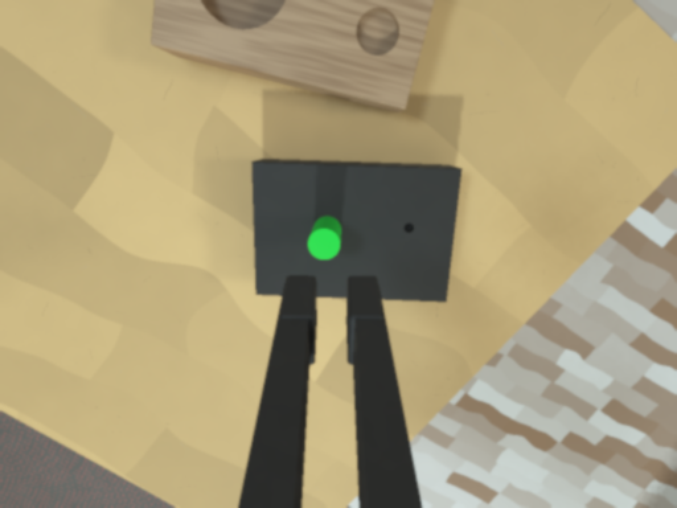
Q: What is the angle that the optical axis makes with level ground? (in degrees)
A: Approximately 73°
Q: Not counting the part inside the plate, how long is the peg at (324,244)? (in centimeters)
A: Approximately 2.8 centimeters
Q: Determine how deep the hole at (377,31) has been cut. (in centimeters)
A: Approximately 0.6 centimeters
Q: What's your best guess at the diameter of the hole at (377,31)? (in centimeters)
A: Approximately 1.9 centimeters
